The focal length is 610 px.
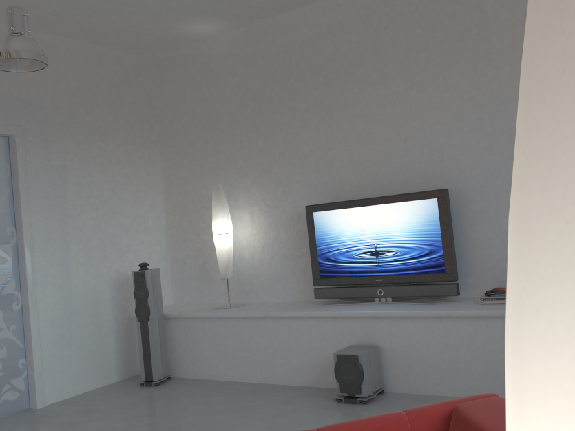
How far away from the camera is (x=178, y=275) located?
6.96m

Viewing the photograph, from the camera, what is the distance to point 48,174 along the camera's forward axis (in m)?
5.85

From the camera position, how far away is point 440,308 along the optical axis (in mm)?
4656

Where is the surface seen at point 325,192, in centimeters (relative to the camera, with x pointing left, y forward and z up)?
(-36, 583, 22)

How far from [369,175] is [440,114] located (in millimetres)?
843

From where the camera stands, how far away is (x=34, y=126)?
5.77 meters

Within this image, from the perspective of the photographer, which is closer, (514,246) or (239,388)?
(514,246)

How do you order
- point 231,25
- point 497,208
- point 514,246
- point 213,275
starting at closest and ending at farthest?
point 514,246 < point 497,208 < point 231,25 < point 213,275

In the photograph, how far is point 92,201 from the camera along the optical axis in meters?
6.24

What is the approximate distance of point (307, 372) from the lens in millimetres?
5312

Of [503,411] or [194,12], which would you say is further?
[194,12]

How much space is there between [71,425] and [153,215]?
2599 millimetres

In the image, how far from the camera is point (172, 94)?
22.7 feet

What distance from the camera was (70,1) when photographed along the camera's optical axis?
524 cm

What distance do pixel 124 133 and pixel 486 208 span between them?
3.89m

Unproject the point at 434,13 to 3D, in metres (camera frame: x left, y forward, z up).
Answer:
(-1.25, 5.15, 1.73)

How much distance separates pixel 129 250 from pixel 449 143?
11.5 feet

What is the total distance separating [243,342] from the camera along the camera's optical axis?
5.70 metres

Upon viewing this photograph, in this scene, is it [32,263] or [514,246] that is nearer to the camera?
[514,246]

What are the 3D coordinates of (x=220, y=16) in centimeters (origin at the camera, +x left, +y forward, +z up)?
(65, 594, 194)

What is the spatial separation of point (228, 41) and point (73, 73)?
161cm

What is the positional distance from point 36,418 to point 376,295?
9.99 ft

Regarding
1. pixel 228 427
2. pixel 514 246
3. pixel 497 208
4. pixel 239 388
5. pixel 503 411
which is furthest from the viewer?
pixel 239 388
